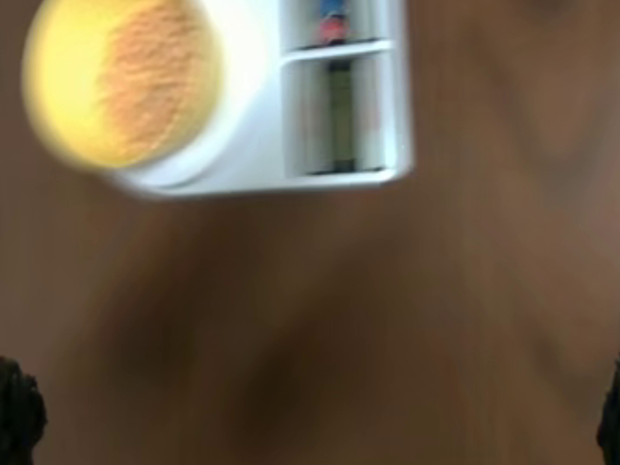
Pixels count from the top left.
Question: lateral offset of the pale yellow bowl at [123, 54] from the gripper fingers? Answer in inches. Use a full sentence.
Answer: Measured sideways from the fingers, the position of the pale yellow bowl at [123, 54] is 4.9 in to the left.

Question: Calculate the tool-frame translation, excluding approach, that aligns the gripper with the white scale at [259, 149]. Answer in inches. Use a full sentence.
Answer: Move the gripper 1.5 in to the left and 2.5 in down.

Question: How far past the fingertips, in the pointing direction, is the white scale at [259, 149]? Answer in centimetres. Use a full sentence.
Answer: Along the tool axis, the white scale at [259, 149] sits beyond the tool tip by 25.8 cm.

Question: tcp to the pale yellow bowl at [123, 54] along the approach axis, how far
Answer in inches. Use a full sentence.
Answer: In the gripper's forward direction, the gap from the tips to the pale yellow bowl at [123, 54] measures 11.7 in.

